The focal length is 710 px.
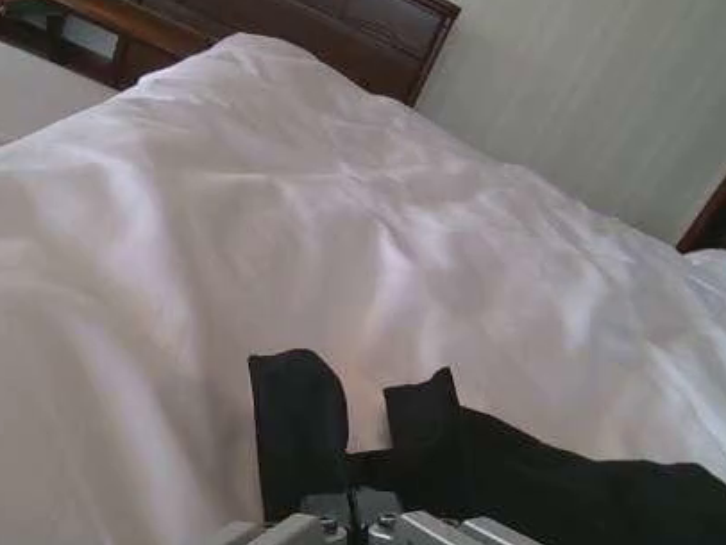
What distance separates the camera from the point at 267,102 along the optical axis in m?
0.74

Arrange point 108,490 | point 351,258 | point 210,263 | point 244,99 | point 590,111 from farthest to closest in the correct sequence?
point 590,111
point 244,99
point 351,258
point 210,263
point 108,490

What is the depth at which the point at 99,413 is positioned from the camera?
0.607 ft

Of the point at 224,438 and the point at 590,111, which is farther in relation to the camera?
the point at 590,111

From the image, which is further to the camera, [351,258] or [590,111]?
[590,111]

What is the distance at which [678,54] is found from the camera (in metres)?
3.27

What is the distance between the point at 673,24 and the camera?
322.9 centimetres

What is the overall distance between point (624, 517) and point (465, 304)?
0.18 m

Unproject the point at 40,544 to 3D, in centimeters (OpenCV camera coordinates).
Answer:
(-6.6, 5.6, 13.5)

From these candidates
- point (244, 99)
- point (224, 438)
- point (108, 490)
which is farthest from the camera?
point (244, 99)

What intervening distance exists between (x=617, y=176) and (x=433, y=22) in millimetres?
1275

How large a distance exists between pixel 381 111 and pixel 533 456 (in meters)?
0.90

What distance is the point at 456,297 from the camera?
464 mm

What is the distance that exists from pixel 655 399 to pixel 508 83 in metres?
2.98

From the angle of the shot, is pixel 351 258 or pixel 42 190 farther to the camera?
pixel 351 258

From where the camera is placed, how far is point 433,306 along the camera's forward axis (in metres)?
0.43

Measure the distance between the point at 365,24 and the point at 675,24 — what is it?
1.43 meters

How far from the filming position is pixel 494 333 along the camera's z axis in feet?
1.46

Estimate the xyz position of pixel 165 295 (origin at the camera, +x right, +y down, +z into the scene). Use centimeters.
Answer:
(-7.5, 0.9, 26.2)

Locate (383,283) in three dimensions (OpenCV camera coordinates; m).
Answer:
(0.012, 0.007, 0.433)

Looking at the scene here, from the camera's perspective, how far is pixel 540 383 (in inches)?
16.39

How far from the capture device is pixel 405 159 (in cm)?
87.1

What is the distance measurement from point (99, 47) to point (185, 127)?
9.538 ft
